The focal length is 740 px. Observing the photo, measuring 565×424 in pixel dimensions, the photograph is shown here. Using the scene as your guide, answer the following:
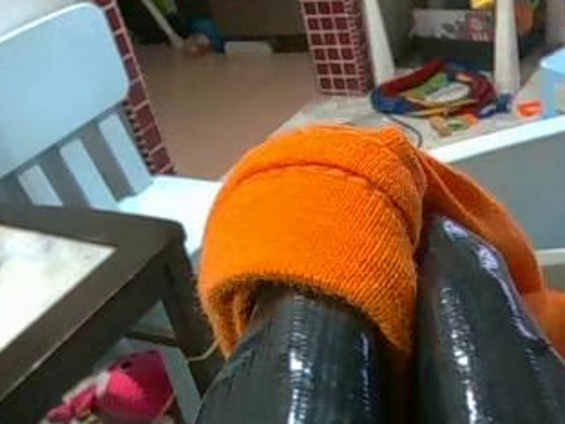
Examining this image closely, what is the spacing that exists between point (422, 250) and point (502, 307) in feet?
0.046

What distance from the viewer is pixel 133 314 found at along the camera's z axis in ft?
2.966

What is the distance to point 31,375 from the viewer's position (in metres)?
0.796

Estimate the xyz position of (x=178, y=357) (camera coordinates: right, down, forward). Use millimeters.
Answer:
(-166, 236, 1201)

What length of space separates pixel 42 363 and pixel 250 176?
77.8 cm

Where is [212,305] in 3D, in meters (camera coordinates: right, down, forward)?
(-0.008, 0.011, 0.083)

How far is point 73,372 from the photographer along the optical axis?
2.752 feet

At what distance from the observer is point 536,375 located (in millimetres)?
63

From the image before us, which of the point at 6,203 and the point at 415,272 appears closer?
the point at 415,272

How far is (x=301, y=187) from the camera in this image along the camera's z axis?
0.264ft

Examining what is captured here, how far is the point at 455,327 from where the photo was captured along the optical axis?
0.068 m

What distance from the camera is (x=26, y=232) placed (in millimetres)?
1053

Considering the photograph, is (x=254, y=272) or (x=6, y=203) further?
(x=6, y=203)

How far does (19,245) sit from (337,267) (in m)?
1.025

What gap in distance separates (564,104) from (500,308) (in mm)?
1824

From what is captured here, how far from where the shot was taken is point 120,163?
137.5 cm

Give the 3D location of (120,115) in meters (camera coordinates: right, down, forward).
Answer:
(-0.299, -0.179, 1.387)

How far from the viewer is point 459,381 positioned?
0.208ft
